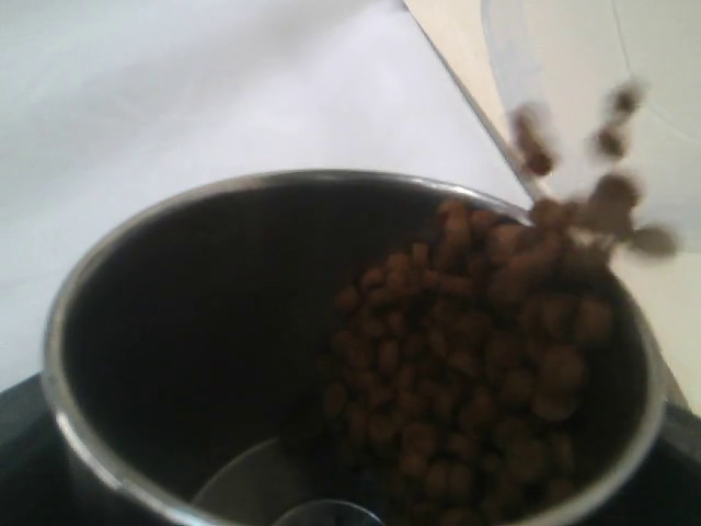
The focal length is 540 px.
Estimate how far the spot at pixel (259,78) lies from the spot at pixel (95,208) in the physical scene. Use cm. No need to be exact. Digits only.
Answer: 16
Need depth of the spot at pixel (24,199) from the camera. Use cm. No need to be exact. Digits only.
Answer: 38
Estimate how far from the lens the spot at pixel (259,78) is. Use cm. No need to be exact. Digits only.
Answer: 44
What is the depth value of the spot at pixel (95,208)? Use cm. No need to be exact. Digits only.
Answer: 38
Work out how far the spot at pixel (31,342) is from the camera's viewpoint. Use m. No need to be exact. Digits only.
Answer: 0.35
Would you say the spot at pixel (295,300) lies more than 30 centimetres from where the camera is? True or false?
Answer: False.
